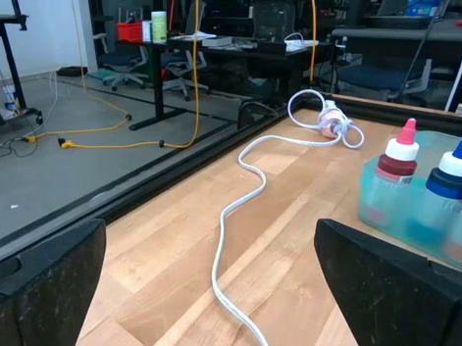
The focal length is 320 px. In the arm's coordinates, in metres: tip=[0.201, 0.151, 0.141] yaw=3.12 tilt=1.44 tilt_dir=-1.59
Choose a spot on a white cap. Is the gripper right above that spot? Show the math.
White cap: pixel (402, 152)
Going straight down, the gripper lands: below the image
Error right in the image ~ 0.210 m
Error up in the image ~ 0.207 m
Image right, in the arm's axes = (cos(yaw), sin(yaw)) = (cos(3.12), sin(3.12)) = (-1.000, 0.022)
Image up, in the arm's axes = (-sin(yaw), cos(yaw)) = (-0.022, -1.000)
Move = error right * image right + error up * image up = 0.210 * (-1.000, 0.022) + 0.207 * (-0.022, -1.000) = (-0.215, -0.202) m
Goal = tip + move = (0.201, 0.151) + (-0.215, -0.202) = (-0.014, -0.051) m
Length of the move = sqrt((-0.215)**2 + (-0.202)**2) = 0.295 m
Lined up (within 0.02 m)? 0.295 >= 0.02, so no
